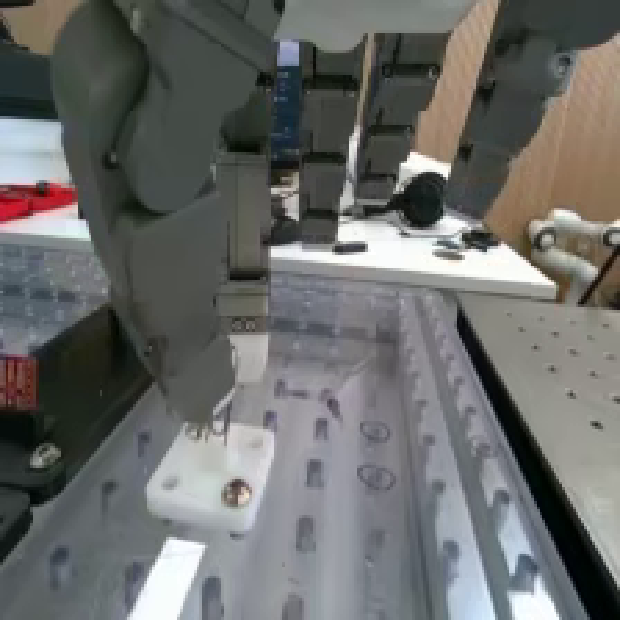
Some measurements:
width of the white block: 0.040 m
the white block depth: 0.135 m
